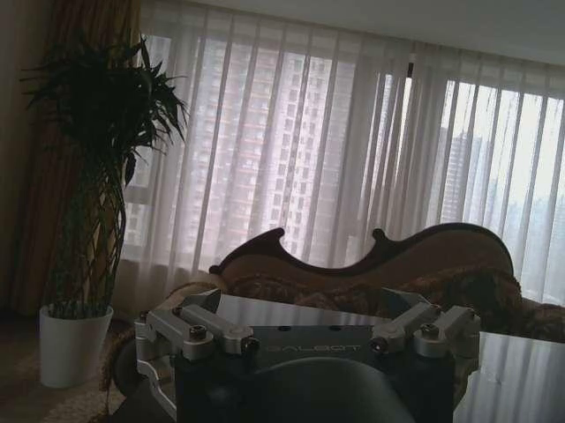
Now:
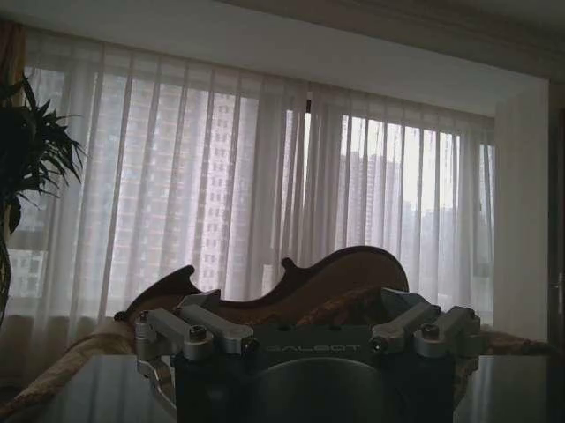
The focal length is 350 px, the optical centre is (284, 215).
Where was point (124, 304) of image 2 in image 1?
[215, 260]
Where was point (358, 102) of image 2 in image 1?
[469, 65]
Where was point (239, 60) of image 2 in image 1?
[340, 19]
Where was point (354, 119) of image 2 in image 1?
[462, 84]
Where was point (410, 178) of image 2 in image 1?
[524, 153]
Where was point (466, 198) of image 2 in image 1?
out of view
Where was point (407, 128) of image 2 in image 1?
[526, 95]
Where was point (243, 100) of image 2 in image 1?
[340, 63]
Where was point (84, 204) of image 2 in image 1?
[184, 164]
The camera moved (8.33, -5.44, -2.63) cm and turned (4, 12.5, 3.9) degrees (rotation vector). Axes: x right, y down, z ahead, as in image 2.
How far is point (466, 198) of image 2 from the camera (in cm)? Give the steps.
Match in image 1: out of view, so can't triangulate
Depth by eye ~ 307.3 cm
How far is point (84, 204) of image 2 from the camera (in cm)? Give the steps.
Match in image 1: (184, 164)
Lens distortion: small
Corrected for the turn = (184, 164) rotated by (-4, -12.5, -3.9) degrees = (93, 195)
Disparity in x = 93 - 84 = 9 px, too small to triangulate
Depth by eye ~ 227.9 cm
